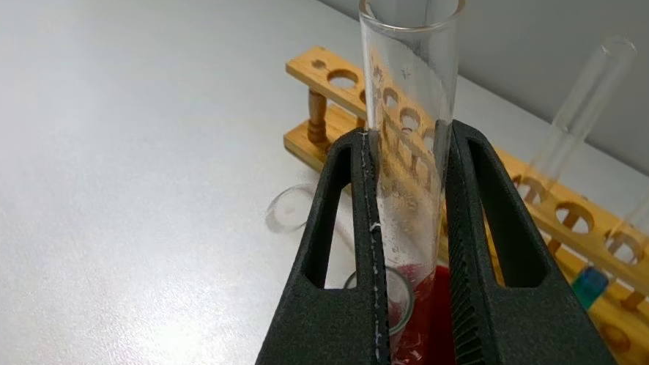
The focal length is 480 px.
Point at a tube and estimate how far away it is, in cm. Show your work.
Pixel: (608, 67)
Edge pixels: (559, 109), (590, 129)
Apparent span = sqrt((590 - 559)**2 + (129 - 109)**2) = 37 px
Actual span ~ 1.7 cm
Depth = focal length * actual span / apparent span = 480 * 1.7 / 37 = 22.1 cm
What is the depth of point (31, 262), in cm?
30.0
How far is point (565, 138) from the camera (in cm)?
24.0
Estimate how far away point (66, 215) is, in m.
0.33
